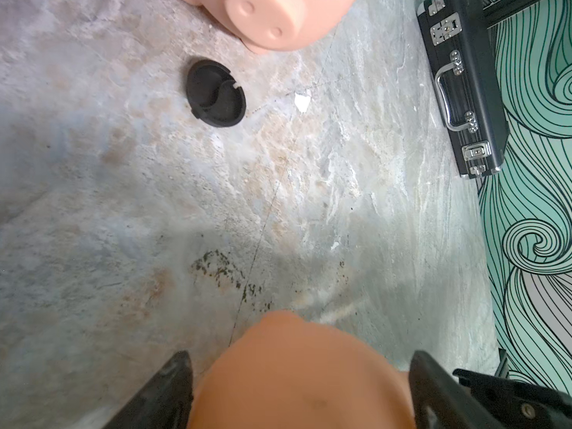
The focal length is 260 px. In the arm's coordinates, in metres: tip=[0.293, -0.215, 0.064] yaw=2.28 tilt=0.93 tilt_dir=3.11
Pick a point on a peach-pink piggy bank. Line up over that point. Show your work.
Peach-pink piggy bank: at (280, 12)
Where the gripper would land: (221, 329)
Gap right in the image ≈ -0.004 m
Gap up in the image ≈ 0.138 m
Image right, in the arm's axes = (cos(yaw), sin(yaw)) = (cos(2.28), sin(2.28)) = (-0.651, 0.759)
Image up, in the arm's axes = (-sin(yaw), cos(yaw)) = (-0.759, -0.651)
Move = gap right × image right + gap up × image up = -0.004 × (-0.651, 0.759) + 0.138 × (-0.759, -0.651) = (-0.102, -0.093) m
Goal = tip + move = (0.293, -0.215) + (-0.102, -0.093) = (0.191, -0.308) m
Length of the move = √((-0.102)² + (-0.093)²) = 0.138 m
Lined up before the move (within 0.02 m)? 0.138 ≥ 0.02, so no
